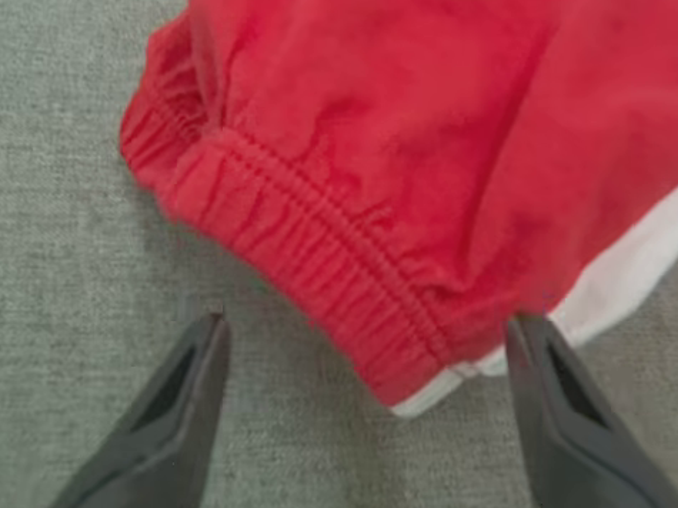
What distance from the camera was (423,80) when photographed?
0.12 metres

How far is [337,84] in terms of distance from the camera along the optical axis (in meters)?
0.11

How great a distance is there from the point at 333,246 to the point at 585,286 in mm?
46

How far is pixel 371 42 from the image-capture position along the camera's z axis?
0.12 meters

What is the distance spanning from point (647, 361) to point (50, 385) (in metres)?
0.13

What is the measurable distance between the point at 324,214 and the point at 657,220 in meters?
0.06

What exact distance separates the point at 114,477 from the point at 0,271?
0.08 metres

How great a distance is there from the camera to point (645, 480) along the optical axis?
2.88 inches

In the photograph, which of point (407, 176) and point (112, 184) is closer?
point (407, 176)

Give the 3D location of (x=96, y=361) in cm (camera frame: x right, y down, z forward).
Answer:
(-4.7, 2.1, 13.6)

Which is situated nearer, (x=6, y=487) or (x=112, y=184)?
(x=6, y=487)

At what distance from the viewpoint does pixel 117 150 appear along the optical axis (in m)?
0.17

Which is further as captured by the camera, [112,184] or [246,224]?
[112,184]

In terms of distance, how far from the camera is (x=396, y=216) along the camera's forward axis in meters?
0.11

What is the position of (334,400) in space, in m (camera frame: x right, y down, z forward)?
(-0.001, 0.030, 0.143)

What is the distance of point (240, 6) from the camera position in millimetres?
117

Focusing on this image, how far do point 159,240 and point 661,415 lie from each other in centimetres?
12.2

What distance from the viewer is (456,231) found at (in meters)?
0.12

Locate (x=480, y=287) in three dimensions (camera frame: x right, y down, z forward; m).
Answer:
(0.024, 0.006, 0.117)

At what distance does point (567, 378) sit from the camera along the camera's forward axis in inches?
3.57
